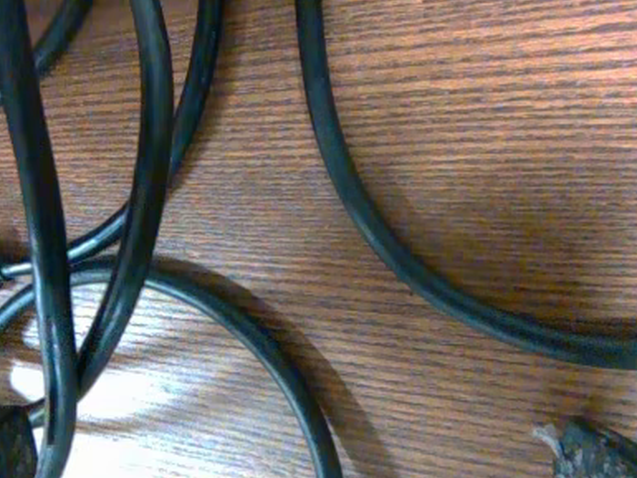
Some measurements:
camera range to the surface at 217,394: 0.13 m
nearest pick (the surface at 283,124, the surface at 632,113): the surface at 632,113
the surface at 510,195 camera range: 0.10 m
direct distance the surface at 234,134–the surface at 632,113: 0.08 m
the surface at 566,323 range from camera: 0.10 m
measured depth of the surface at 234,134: 0.12 m
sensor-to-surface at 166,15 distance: 0.13 m
